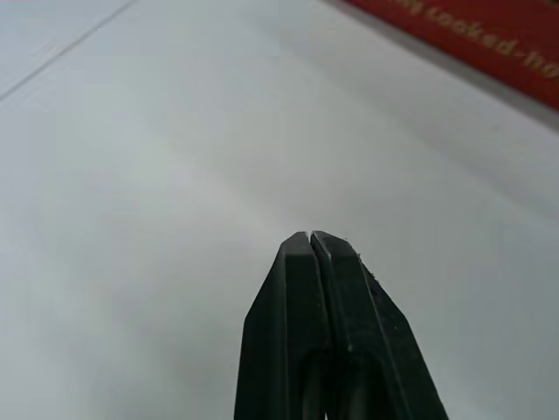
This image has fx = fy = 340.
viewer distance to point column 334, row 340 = 6.0 cm
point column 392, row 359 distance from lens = 5.8 cm
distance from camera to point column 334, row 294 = 6.6 cm
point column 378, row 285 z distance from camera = 7.0 cm
